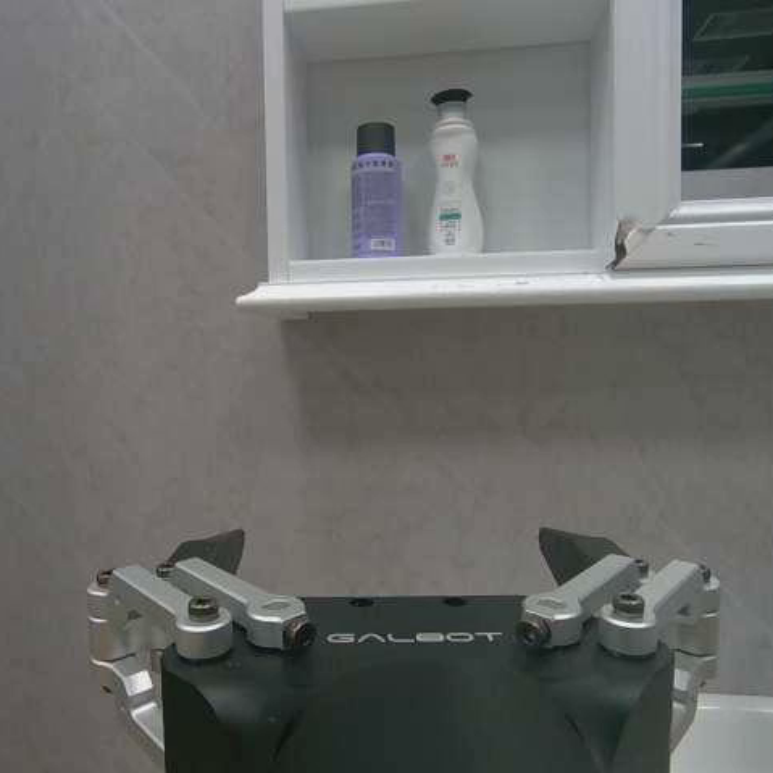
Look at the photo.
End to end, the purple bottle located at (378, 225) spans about 12.0 centimeters.
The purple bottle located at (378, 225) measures 4.3 centimeters across.
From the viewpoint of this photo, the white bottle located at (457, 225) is 54.4 centimeters away.
